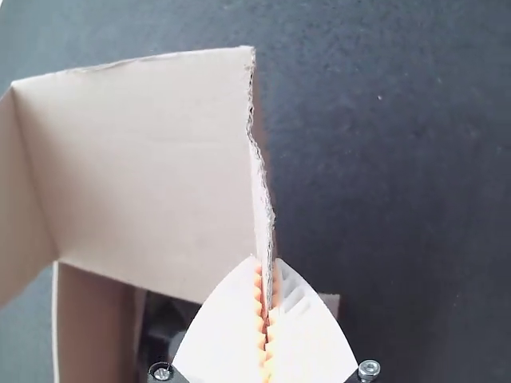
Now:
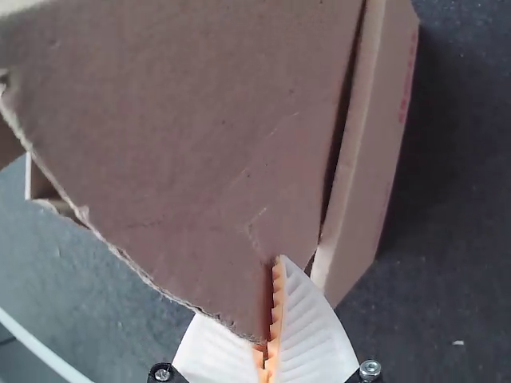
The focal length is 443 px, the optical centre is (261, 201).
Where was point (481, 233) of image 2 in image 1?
out of view
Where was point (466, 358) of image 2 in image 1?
out of view
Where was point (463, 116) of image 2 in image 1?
hidden
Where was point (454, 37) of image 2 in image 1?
[369, 308]
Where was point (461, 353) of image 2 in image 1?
out of view
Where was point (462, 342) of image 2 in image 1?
out of view
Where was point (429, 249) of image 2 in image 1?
out of view
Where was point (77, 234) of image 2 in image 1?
out of view
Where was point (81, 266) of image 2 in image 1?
out of view
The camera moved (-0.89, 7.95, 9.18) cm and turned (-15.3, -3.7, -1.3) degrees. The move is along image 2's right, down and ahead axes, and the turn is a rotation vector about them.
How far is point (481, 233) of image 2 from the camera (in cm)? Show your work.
In image 1: out of view, so can't triangulate
Depth by eye ≈ 19.2 cm
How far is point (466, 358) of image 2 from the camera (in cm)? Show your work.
In image 1: out of view, so can't triangulate
Depth by eye ≈ 20.0 cm
